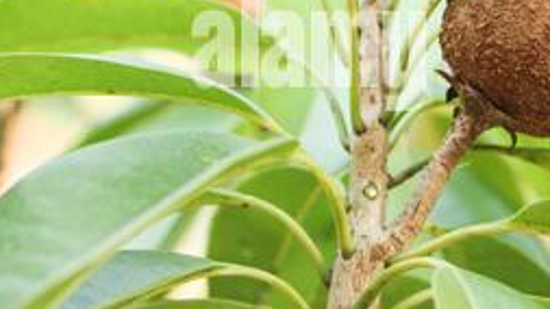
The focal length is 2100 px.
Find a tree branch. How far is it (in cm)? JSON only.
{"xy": [442, 168], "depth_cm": 54.3}
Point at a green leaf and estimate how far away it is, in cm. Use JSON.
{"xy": [55, 244], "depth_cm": 46.9}
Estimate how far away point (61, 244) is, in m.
0.47
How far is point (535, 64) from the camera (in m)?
0.52
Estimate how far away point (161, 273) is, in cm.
53.5
